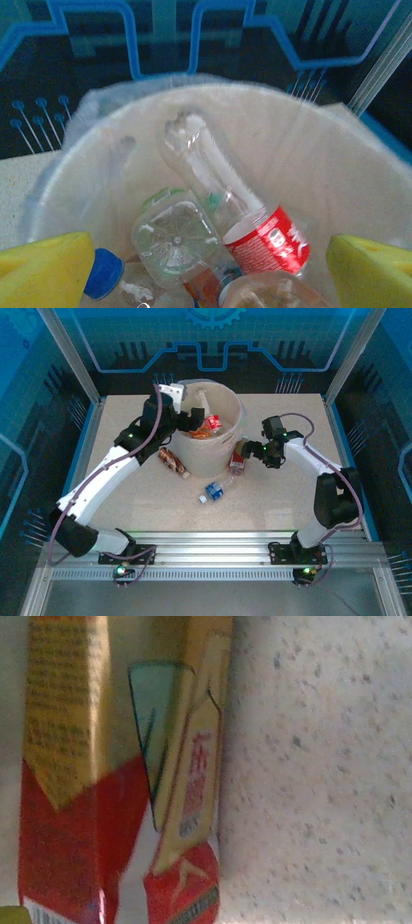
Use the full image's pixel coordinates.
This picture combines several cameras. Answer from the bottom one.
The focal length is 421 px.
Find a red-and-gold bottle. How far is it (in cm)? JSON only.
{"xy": [120, 756], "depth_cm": 11.7}
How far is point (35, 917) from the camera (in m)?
0.137
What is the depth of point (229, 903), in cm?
19.0
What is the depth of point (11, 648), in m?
0.148
